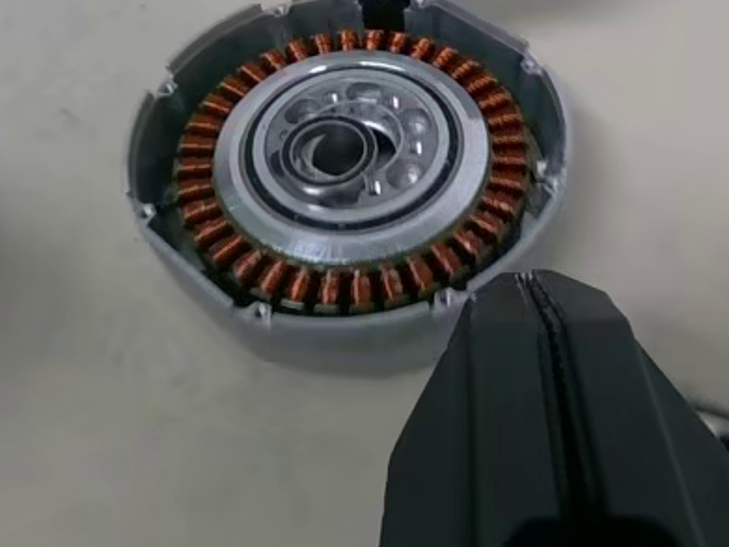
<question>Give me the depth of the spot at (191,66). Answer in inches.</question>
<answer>~6.9 inches</answer>
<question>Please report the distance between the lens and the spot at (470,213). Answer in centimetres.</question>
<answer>~15.4 centimetres</answer>
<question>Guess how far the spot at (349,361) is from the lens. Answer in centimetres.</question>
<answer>~16.4 centimetres</answer>
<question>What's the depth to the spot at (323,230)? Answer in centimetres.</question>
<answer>~15.3 centimetres</answer>
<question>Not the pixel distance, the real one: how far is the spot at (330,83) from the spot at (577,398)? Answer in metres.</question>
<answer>~0.121 metres</answer>
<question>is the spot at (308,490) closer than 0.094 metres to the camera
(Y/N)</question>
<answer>N</answer>
